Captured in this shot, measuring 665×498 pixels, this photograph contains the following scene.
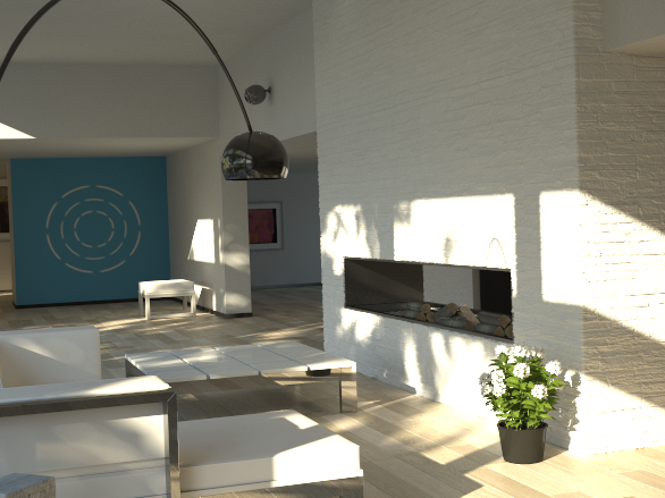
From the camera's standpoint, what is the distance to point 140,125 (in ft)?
38.7

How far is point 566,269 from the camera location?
4.97 metres

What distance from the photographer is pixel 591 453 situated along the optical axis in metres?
4.90

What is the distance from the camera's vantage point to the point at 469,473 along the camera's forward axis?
182 inches

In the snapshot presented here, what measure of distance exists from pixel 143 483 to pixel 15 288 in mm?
12084

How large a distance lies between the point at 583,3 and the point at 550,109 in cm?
53

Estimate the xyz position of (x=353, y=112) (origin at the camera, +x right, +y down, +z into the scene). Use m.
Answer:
(0.16, -1.02, 7.54)

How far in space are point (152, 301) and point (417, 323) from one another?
920cm

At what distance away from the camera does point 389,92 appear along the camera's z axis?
689 cm

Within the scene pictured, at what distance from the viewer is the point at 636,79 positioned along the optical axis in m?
4.95

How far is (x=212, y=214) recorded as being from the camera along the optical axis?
1262 centimetres

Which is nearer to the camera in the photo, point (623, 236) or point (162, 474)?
point (162, 474)

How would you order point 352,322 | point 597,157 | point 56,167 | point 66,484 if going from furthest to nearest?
point 56,167
point 352,322
point 597,157
point 66,484

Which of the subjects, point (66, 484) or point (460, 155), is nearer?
point (66, 484)

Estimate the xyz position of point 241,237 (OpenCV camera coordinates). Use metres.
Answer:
(-1.11, -0.14, 12.23)

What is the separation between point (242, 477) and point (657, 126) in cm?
281

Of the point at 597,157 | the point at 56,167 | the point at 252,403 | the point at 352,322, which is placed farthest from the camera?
the point at 56,167

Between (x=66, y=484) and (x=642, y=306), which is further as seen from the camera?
(x=642, y=306)

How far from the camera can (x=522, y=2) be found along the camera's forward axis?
524 cm

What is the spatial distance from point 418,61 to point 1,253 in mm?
13508

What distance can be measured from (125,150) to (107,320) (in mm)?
2596

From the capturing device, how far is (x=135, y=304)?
48.3 ft

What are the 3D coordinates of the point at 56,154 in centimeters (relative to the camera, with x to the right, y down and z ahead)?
(-391, -133, 1417)
